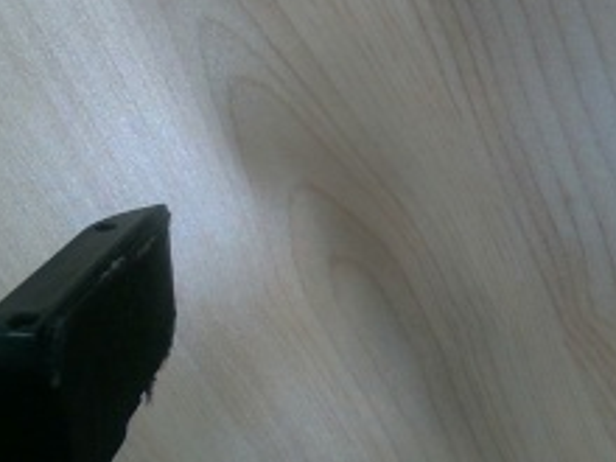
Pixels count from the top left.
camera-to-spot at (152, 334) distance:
9.4 centimetres
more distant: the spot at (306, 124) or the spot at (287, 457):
The spot at (287, 457)
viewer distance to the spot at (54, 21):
14.4 centimetres
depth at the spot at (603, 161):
15.1 centimetres
